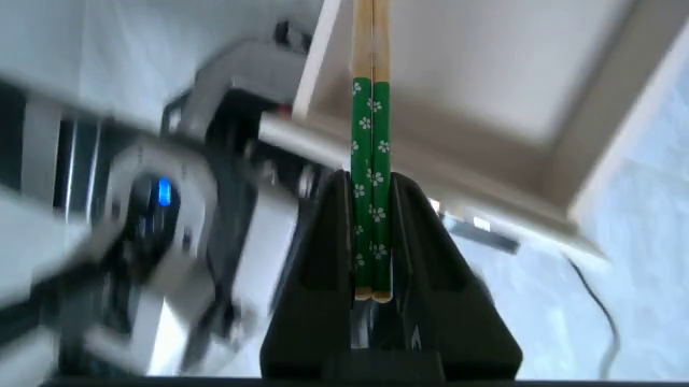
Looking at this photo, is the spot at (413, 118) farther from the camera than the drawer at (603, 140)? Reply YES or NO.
YES
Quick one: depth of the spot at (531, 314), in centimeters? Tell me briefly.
In this image, the depth of the spot at (531, 314) is roughly 90.3 cm.
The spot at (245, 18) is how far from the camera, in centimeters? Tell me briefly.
Relative to the camera, the spot at (245, 18) sits at a depth of 88.8 cm.
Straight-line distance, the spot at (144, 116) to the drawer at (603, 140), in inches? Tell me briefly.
distance from the spot at (144, 116) to the drawer at (603, 140) is roughly 44.4 in
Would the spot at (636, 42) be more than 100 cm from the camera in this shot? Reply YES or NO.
NO
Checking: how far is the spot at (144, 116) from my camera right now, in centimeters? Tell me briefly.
Relative to the camera, the spot at (144, 116) sits at a depth of 106.7 cm.
